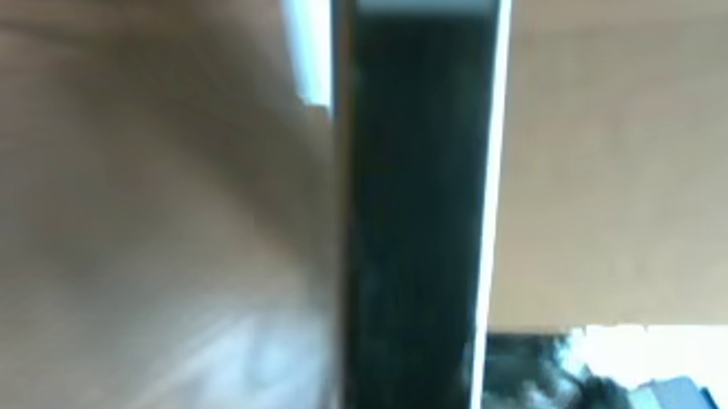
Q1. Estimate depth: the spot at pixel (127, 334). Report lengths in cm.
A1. 34.9 centimeters

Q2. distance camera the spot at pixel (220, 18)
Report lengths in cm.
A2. 43.6 centimeters

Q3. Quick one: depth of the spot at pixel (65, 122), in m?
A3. 0.317 meters

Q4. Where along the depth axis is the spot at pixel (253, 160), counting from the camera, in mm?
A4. 469 millimeters

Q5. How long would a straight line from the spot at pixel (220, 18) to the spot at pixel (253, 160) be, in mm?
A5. 90 millimeters

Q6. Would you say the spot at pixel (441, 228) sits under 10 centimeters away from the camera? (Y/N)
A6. Y

